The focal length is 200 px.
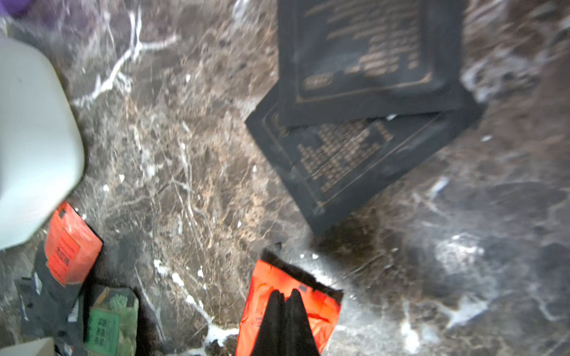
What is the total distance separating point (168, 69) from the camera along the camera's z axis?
0.15 m

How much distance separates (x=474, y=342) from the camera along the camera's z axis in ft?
0.30

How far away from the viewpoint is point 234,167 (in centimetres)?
13.4

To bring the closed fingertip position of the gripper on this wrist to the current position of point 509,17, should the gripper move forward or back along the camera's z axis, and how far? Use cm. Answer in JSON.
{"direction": "back", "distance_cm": 1.8}

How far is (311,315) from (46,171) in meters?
0.24

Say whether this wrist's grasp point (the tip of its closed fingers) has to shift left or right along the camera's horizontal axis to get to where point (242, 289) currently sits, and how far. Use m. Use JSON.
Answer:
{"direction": "left", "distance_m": 0.029}

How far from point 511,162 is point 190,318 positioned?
0.22 meters

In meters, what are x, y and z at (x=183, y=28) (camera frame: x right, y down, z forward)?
(-0.069, -0.100, 0.139)

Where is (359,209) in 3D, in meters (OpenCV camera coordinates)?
(0.042, 0.013, 0.106)

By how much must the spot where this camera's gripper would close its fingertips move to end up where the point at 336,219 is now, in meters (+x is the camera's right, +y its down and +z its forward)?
(0.030, -0.032, 0.016)

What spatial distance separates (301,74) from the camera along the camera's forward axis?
0.362 ft

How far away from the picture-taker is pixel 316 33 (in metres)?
0.10

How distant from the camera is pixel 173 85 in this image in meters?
0.15

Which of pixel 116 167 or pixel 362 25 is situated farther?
pixel 116 167

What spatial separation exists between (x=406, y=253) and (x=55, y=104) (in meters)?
0.30

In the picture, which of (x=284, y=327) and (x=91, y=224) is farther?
(x=91, y=224)

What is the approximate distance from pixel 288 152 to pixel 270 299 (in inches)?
2.81

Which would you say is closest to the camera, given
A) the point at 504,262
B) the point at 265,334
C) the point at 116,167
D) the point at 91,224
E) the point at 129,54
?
the point at 265,334

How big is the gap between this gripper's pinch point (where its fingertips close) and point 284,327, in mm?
18

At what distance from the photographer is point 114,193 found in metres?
0.19

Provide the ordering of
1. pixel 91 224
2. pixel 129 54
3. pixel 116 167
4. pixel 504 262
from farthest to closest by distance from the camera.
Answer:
1. pixel 91 224
2. pixel 116 167
3. pixel 129 54
4. pixel 504 262

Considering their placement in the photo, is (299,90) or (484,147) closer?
(484,147)

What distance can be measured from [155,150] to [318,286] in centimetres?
15.6

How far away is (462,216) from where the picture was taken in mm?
89

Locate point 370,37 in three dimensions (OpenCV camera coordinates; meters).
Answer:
(0.042, -0.065, 0.095)

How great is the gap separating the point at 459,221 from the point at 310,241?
7.1cm

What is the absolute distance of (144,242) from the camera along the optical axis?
180 millimetres
